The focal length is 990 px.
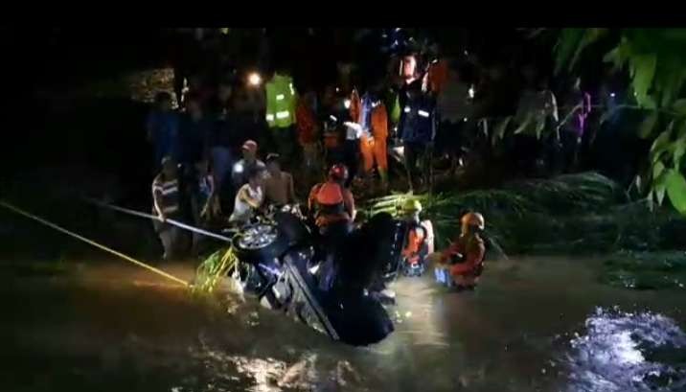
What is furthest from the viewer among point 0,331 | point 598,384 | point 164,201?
point 164,201

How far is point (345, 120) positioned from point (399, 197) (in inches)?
119

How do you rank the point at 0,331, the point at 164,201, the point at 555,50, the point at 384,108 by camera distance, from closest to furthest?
1. the point at 555,50
2. the point at 0,331
3. the point at 164,201
4. the point at 384,108

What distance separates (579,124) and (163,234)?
18.7 ft

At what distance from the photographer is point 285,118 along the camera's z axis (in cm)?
1355

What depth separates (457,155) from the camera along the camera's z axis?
45.5ft

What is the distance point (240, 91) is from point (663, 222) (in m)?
6.55

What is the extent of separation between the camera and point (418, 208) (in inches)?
372

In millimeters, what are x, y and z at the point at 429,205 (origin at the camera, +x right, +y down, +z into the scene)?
(961, 106, 10968)

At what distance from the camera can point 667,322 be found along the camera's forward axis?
8.00m

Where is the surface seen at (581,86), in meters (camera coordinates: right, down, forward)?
(0.83, -0.38, 3.43)

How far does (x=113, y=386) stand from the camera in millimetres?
6693

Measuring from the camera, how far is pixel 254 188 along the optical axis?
9.76 meters

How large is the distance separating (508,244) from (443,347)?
3.42 meters

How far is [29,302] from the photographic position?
8.74m

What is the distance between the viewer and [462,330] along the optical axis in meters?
7.82

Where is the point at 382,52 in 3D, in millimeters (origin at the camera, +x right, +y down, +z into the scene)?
(612, -2213, 15234)

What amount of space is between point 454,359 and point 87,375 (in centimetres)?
260

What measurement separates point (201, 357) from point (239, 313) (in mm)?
1114

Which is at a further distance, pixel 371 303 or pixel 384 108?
pixel 384 108

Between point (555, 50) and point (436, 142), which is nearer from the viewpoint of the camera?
point (555, 50)

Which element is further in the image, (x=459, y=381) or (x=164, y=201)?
(x=164, y=201)

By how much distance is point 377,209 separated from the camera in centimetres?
1096
